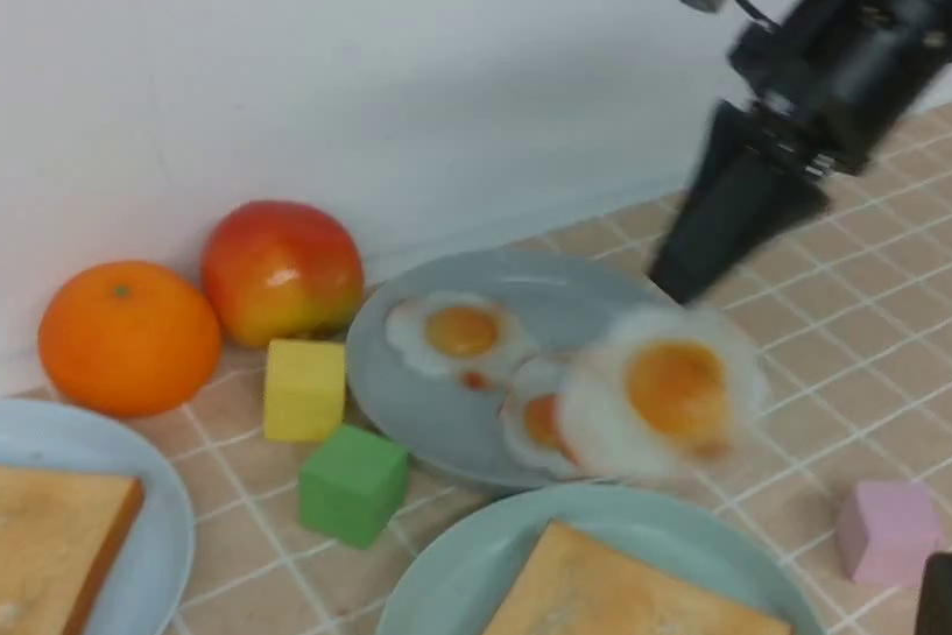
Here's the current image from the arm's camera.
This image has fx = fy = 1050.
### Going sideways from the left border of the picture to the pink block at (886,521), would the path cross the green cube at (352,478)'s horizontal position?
yes

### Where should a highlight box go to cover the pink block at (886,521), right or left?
right

